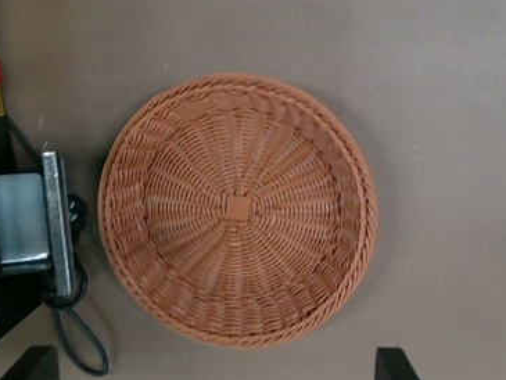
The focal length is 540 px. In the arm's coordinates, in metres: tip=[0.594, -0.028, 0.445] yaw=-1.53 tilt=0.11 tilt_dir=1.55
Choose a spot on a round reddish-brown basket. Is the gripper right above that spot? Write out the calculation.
Round reddish-brown basket: pixel (237, 208)
Spot straight below the gripper: (290, 167)
Error right in the image ≈ -0.058 m
Error up in the image ≈ -0.046 m
Image right, in the arm's axes = (cos(yaw), sin(yaw)) = (cos(-1.53), sin(-1.53)) = (0.041, -0.999)
Image up, in the arm's axes = (-sin(yaw), cos(yaw)) = (0.999, 0.041)
Move = error right · image right + error up · image up = -0.058 · (0.041, -0.999) + (-0.046) · (0.999, 0.041) = (-0.048, 0.056) m
Goal = tip + move = (0.594, -0.028) + (-0.048, 0.056) = (0.546, 0.028) m
Distance to move = √((-0.048)² + 0.056²) = 0.074 m
Lined up (within 0.02 m)? 0.074 ≥ 0.02, so no
